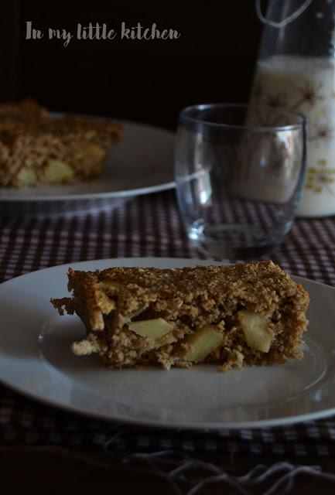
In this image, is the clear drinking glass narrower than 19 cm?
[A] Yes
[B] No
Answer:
[A] Yes
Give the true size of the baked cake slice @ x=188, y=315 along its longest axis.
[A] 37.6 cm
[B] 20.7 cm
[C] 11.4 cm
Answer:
[C] 11.4 cm
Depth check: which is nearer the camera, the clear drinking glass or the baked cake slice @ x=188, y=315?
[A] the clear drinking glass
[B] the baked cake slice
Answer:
[B] the baked cake slice
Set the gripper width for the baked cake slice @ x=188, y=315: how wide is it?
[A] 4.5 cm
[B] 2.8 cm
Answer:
[A] 4.5 cm
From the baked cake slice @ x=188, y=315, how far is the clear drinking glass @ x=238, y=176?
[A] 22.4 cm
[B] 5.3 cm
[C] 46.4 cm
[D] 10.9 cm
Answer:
[A] 22.4 cm
